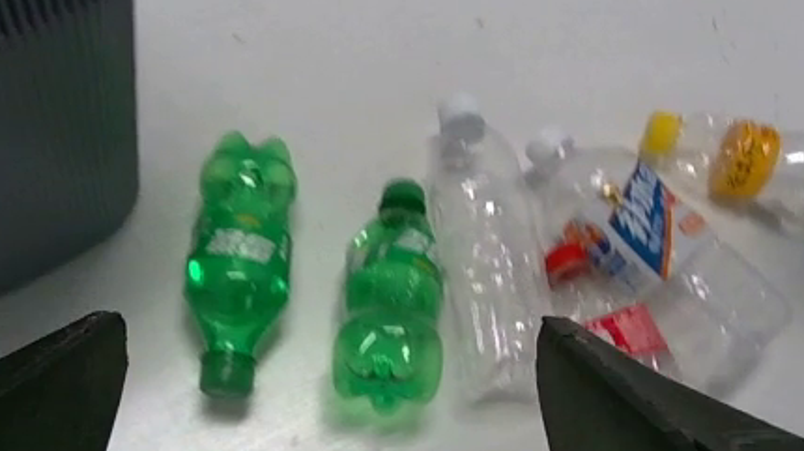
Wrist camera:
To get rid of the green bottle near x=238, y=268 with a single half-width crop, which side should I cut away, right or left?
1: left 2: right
1
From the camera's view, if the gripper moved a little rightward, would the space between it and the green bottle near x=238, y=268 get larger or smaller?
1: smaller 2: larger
2
